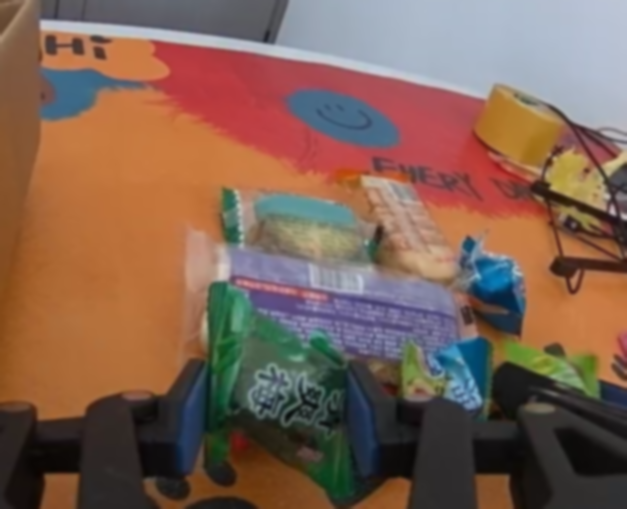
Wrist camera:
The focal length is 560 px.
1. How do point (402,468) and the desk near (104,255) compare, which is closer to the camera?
point (402,468)
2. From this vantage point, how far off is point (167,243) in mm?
255 millimetres
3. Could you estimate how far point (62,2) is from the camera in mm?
1577 millimetres
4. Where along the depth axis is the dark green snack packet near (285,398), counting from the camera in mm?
133 millimetres
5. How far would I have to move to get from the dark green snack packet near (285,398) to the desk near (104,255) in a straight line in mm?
137 millimetres
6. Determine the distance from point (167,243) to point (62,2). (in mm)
1732 millimetres
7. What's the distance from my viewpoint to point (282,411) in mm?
132 millimetres
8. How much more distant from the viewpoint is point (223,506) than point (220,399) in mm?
35 millimetres
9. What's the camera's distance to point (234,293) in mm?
153 millimetres
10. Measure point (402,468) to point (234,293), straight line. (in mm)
73 millimetres
